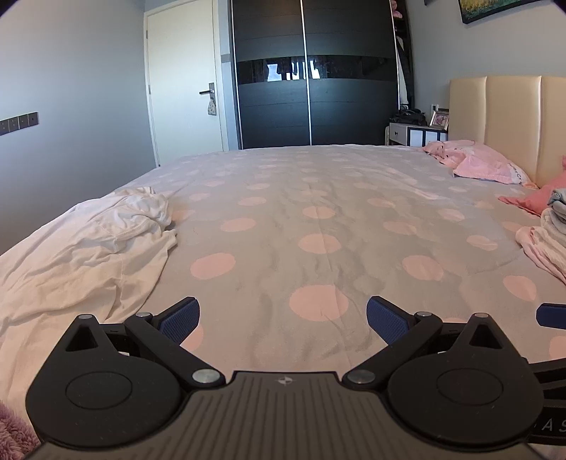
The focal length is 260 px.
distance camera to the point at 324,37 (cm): 177.8
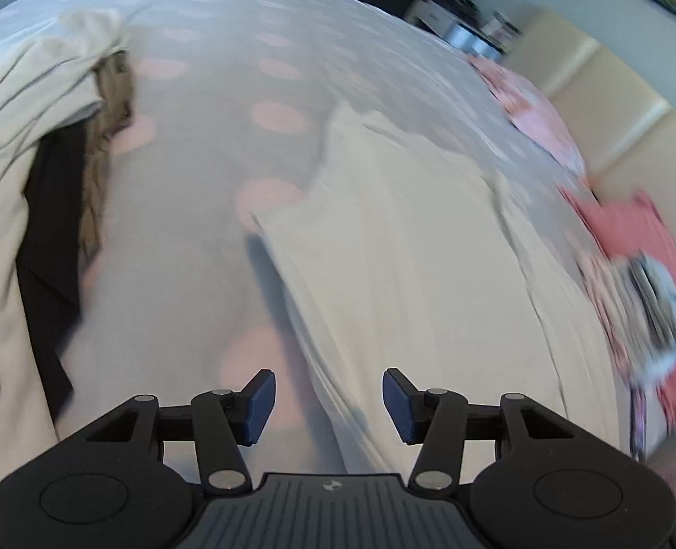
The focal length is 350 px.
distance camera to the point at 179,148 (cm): 27.4
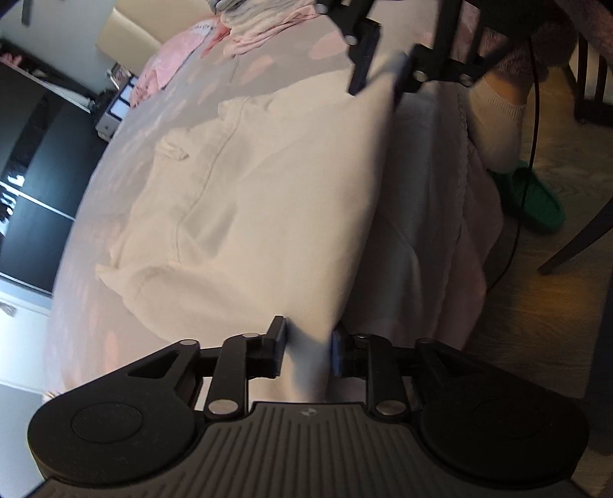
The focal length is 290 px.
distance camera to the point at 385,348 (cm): 9.0
